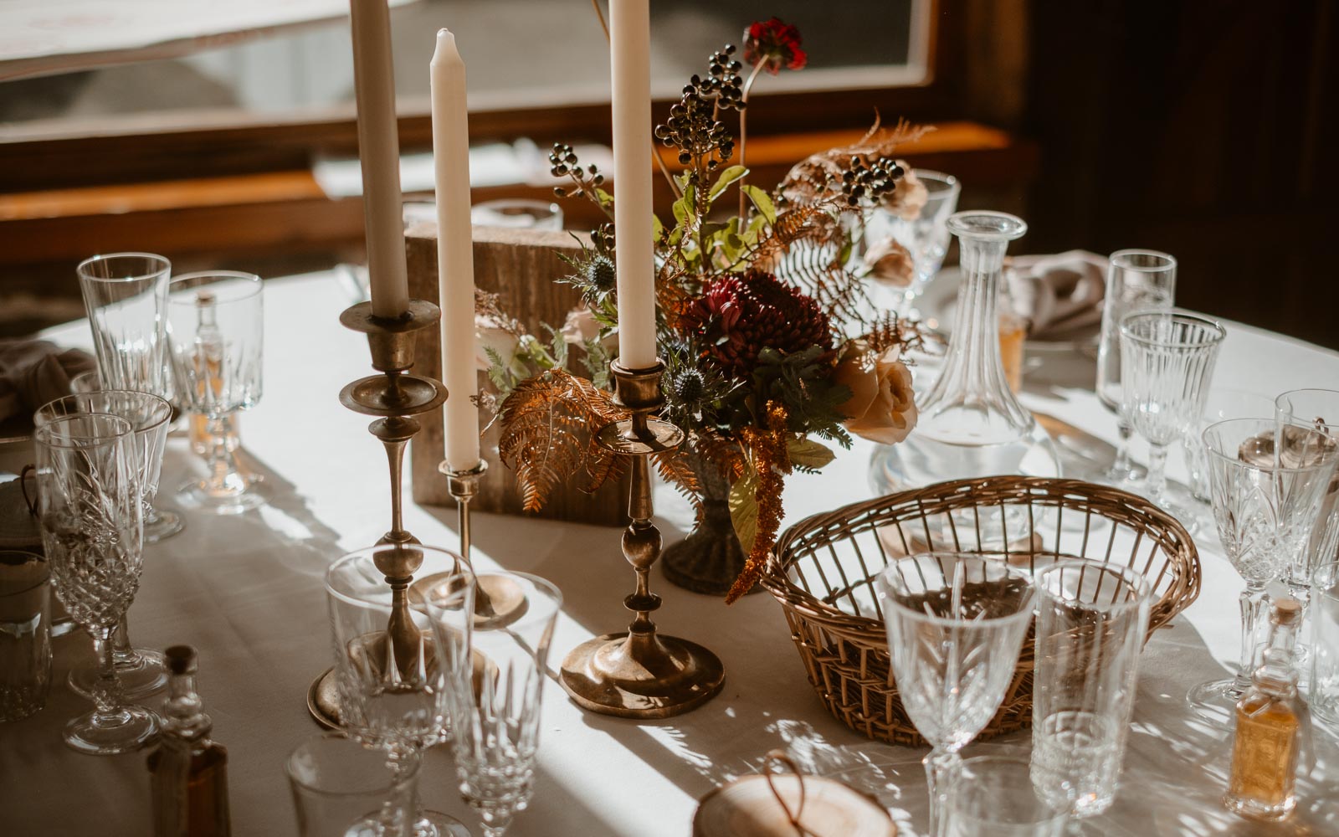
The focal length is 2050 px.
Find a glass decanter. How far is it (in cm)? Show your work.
Location: (970, 385)
Edge pixels: (959, 479), (994, 213)
Size in pixels = sqrt((994 - 959)^2 + (479 - 213)^2) = 268 px
Real size: about 19.0 cm
Depth = focal length * real size / size in pixels = 2050 * 19.0 / 268 = 145.3 cm
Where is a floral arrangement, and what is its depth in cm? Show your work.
Location: (725, 316)
Edge pixels: (532, 509), (874, 127)
Size in pixels = sqrt((874 - 532)^2 + (509 - 127)^2) = 513 px
Real size: about 31.7 cm
Depth = focal length * real size / size in pixels = 2050 * 31.7 / 513 = 126.7 cm
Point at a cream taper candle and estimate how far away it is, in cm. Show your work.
Location: (454, 254)
Edge pixels: (446, 30), (462, 468)
Size in pixels = sqrt((462 - 446)^2 + (468 - 30)^2) = 438 px
Real size: about 25.7 cm
Depth = focal length * real size / size in pixels = 2050 * 25.7 / 438 = 120.3 cm
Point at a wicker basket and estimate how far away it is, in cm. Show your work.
Location: (955, 521)
Edge pixels: (790, 622), (1176, 521)
Size in pixels = sqrt((1176 - 790)^2 + (622 - 521)^2) = 399 px
Real size: about 25.8 cm
Depth = focal length * real size / size in pixels = 2050 * 25.8 / 399 = 132.6 cm
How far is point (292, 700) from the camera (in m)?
1.229
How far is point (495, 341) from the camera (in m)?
1.361
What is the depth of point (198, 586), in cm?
137.3
